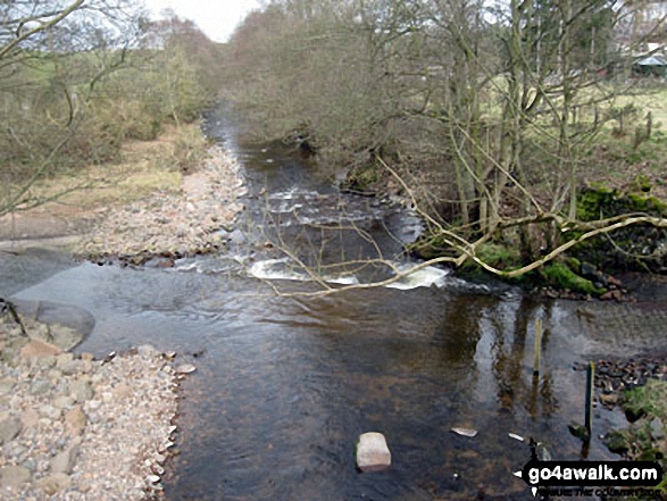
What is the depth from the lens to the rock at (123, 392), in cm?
889.1
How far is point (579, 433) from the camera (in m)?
7.609
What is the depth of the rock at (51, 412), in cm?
803.1
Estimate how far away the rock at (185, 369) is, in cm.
972.7
